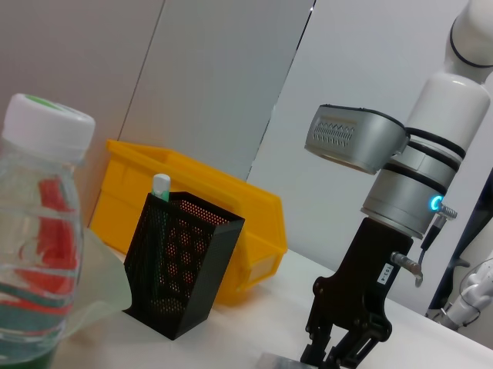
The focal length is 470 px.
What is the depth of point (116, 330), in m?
0.39
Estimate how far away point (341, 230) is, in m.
0.87
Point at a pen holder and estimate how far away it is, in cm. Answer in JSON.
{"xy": [181, 269], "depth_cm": 40.0}
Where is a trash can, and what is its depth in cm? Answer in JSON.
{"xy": [232, 208], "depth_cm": 48.3}
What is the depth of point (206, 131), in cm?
73.6
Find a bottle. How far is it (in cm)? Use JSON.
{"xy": [38, 231], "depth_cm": 18.5}
